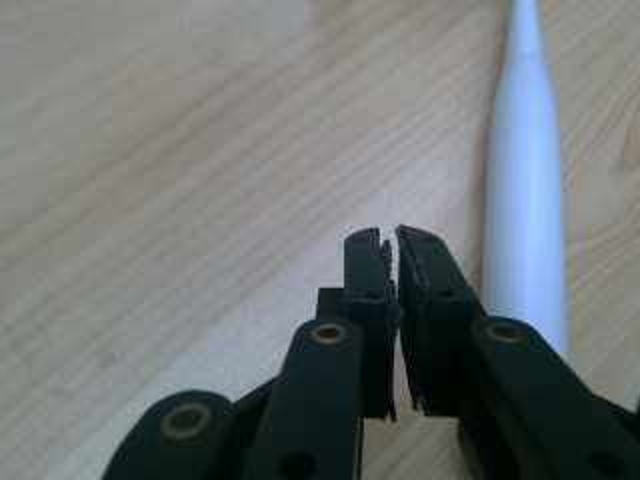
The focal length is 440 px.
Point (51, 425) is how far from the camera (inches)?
around 5.5 in
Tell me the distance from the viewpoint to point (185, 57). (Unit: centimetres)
around 18.6 cm
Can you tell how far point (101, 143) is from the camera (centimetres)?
around 17.3 cm
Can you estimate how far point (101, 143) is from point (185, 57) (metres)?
around 0.050 m
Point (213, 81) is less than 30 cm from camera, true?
yes
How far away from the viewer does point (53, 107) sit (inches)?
around 7.1 in
